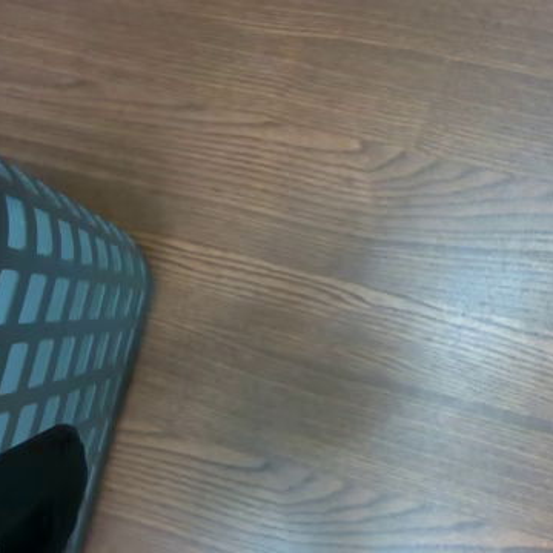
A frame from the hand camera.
**Question:** what is distance of the grey basket at (2,298) to the camera
Report lengths in centimeters.
**Answer:** 22.3

**Question:** Does reaching the grey basket at (2,298) mean moving the hand left or right?
**Answer:** left

